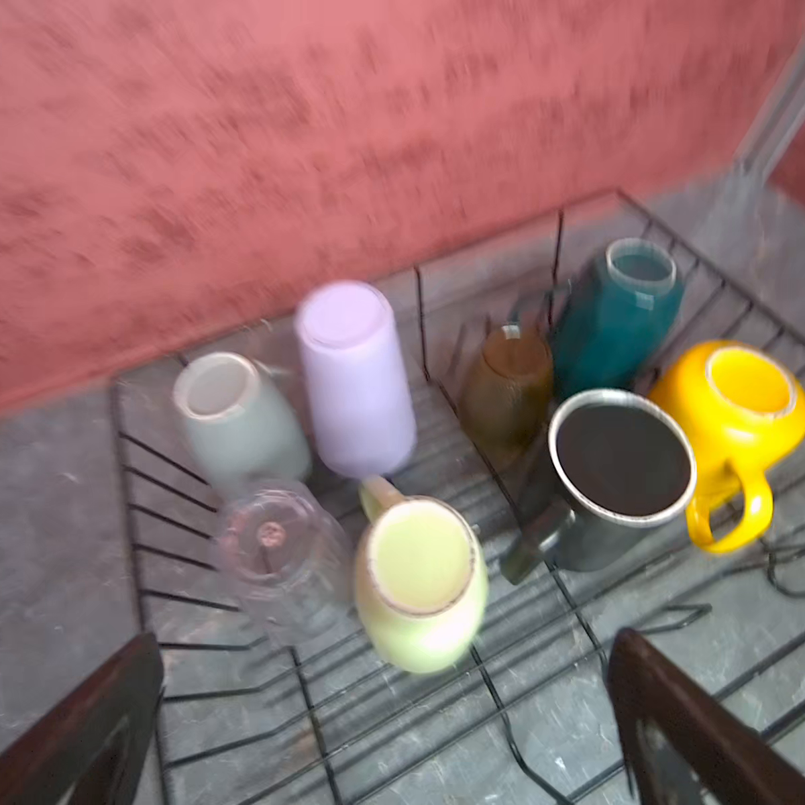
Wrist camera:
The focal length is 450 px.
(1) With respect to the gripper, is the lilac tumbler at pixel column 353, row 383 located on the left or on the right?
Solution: Left
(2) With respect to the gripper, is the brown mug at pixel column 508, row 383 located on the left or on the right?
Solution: Right
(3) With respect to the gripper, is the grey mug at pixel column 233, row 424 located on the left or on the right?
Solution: Left
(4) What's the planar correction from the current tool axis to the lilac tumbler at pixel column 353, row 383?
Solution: 15 mm to the left and 32 mm down
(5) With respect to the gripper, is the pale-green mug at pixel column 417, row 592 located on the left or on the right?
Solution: Right
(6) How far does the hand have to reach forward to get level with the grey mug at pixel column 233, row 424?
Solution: 191 mm
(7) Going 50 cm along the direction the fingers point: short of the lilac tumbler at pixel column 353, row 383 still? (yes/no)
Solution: No
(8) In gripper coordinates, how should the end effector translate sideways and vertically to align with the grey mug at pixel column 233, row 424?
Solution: 92 mm to the left and 55 mm down
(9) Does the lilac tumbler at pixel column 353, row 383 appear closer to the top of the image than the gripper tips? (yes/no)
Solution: Yes
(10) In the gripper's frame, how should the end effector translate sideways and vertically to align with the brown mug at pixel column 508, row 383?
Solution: 91 mm to the right and 45 mm down
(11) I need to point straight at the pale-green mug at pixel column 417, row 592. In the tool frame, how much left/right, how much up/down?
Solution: 19 mm to the right and 89 mm down
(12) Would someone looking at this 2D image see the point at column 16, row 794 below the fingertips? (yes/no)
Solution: Yes
